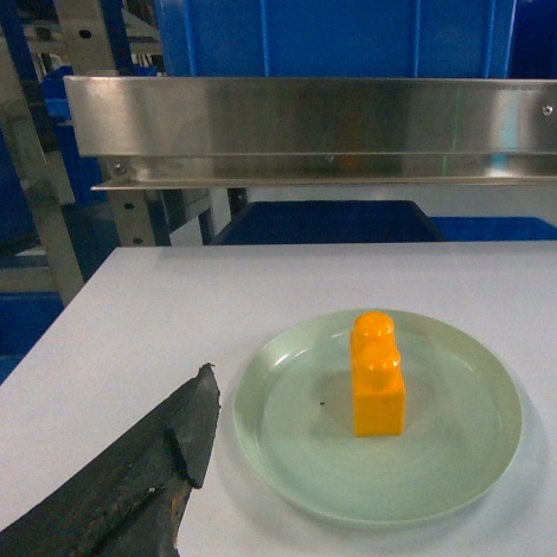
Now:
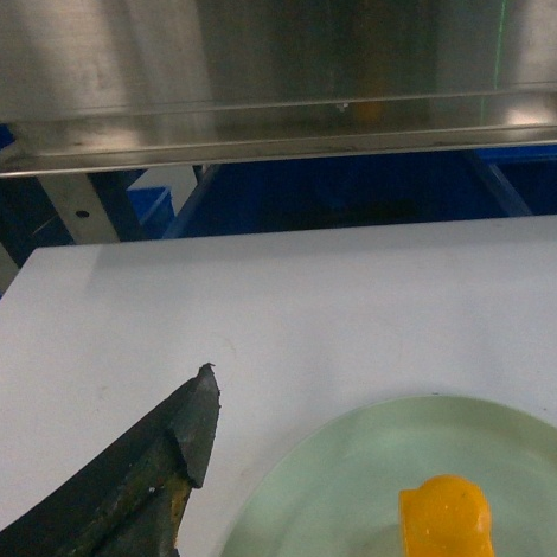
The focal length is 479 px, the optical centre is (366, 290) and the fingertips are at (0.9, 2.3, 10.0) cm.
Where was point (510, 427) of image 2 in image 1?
[423, 327]
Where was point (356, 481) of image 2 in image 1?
[329, 350]
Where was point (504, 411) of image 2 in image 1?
[420, 318]
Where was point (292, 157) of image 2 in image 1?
[298, 186]
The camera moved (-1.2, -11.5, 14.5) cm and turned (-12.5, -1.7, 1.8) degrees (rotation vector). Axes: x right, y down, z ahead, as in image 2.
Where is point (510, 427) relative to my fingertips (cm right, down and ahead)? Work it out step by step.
Match in image 1: (423, 327)
Lens distortion: small
Corrected for the turn = (423, 327) rotated by (12.5, 1.7, -1.8) degrees = (437, 220)
Shift in y = 220 - 427 = -207 px
Pixels from centre = 220 - 290 = -70 px
Depth = (focal length * move down - pixels from centre * move ahead) / shift = (479 * (-11.5) - (-70) * 14.5) / (-207) = (-5508.5 - (-1015)) / (-207) = -4493.5 / (-207) = 21.7 cm
Right of the camera = (x - centre x) * depth / focal length = (510 - 366) * 21.7 / 479 = 6.5 cm
Down from the camera = (y - centre y) * depth / focal length = (427 - 290) * 21.7 / 479 = 6.2 cm
From the fingertips = (right, down, depth) - fingertips = (6.5, 6.2, 21.7) - (0.9, 2.3, 10.0) = (5.6, 3.9, 11.7) cm
Between the fingers? no
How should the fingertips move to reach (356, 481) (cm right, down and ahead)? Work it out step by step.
Match in image 1: (329, 350)
Lens distortion: small
Corrected for the turn = (329, 350) rotated by (12.5, 1.7, -1.8) degrees = (344, 246)
Shift in y = 246 - 481 = -235 px
Pixels from centre = 246 - 290 = -44 px
Depth = (focal length * move down - pixels from centre * move ahead) / shift = (479 * (-11.5) - (-44) * 14.5) / (-235) = (-5508.5 - (-638)) / (-235) = -4870.5 / (-235) = 20.7 cm
Right of the camera = (x - centre x) * depth / focal length = (356 - 366) * 20.7 / 479 = -0.4 cm
Down from the camera = (y - centre y) * depth / focal length = (481 - 290) * 20.7 / 479 = 8.3 cm
From the fingertips = (right, down, depth) - fingertips = (-0.4, 8.3, 20.7) - (0.9, 2.3, 10.0) = (-1.3, 6.0, 10.7) cm
Between the fingers? no
